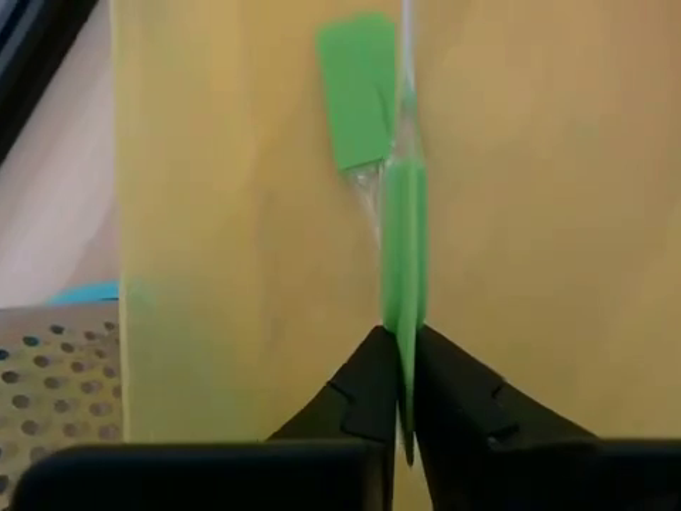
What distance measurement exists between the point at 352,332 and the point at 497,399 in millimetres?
94

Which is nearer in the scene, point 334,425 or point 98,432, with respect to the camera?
point 334,425

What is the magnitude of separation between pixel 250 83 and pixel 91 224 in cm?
9.1

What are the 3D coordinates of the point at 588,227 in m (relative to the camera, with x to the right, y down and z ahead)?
(0.080, -0.009, 0.145)

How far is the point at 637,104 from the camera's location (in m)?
0.146

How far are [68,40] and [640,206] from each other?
244 mm

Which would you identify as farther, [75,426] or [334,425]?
[75,426]

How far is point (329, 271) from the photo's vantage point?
0.539 ft

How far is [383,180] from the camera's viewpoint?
0.162 m

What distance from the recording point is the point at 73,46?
0.700 ft

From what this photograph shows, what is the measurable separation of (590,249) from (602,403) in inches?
1.89

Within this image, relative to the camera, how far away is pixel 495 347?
148 millimetres

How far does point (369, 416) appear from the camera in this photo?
64 millimetres

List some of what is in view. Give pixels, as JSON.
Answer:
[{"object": "green spatula", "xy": [402, 270]}]

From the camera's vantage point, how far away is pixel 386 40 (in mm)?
166

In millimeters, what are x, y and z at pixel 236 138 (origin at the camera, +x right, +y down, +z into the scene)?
(-40, -45, 179)

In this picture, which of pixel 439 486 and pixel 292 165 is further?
pixel 292 165

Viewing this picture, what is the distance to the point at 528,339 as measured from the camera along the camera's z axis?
0.146 metres
